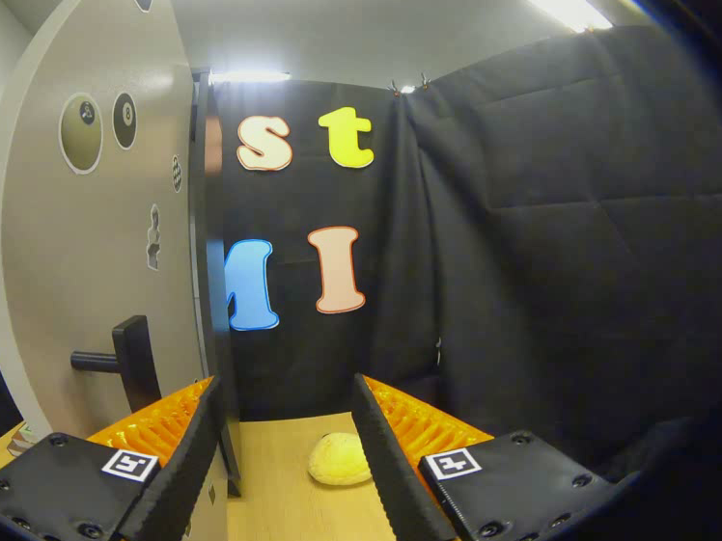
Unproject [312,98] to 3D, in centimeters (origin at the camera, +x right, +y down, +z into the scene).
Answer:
(-14.6, -73.0, 98.9)

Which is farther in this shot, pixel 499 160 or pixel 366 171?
pixel 366 171

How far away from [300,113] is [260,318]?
818mm

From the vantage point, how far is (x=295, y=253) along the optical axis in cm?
93.7

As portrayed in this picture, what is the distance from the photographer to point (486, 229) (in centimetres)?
90.3

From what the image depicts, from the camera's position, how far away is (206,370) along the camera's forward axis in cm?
39.0

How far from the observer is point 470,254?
94.7cm

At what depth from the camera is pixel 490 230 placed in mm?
892

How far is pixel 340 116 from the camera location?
1030 millimetres

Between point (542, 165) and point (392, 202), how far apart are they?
0.549 m

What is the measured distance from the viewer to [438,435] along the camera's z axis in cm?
9.4

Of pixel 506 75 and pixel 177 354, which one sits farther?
pixel 506 75

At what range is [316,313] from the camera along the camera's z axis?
0.962 meters

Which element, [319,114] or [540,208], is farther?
[319,114]

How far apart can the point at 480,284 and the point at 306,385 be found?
0.664 metres

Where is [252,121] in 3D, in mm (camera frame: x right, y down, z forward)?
(-338, -572, 877)

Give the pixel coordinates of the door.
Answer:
[92, 266]

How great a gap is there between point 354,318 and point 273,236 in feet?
1.310
